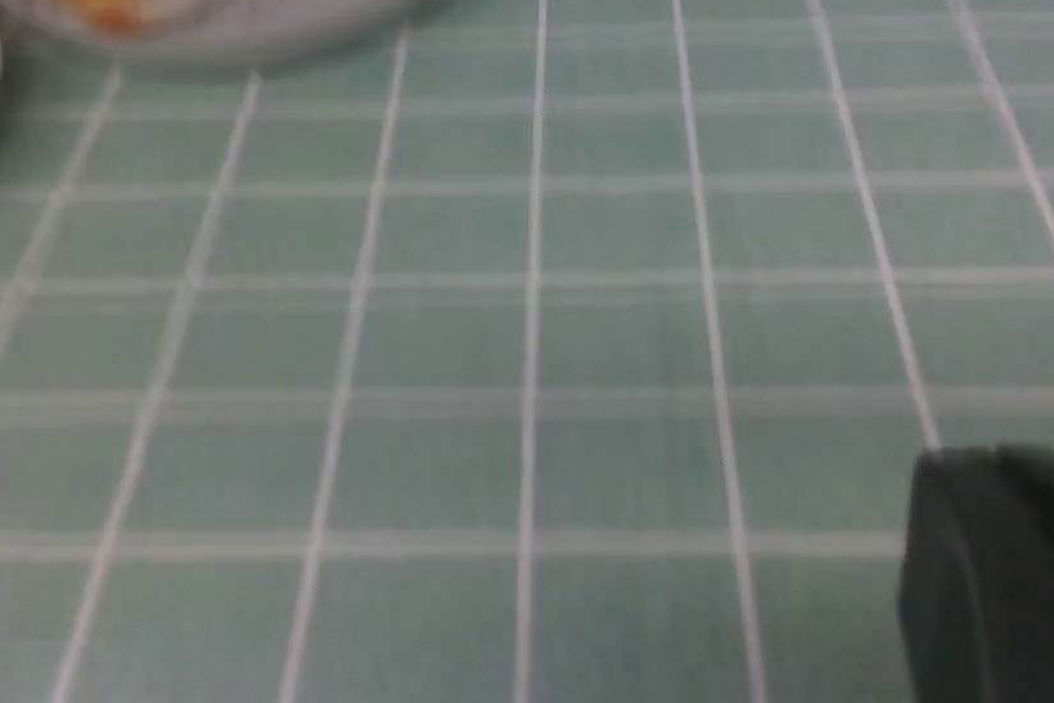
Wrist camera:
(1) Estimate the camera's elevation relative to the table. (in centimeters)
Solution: 22.7
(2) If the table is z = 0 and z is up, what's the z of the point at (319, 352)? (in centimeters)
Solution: 0.0
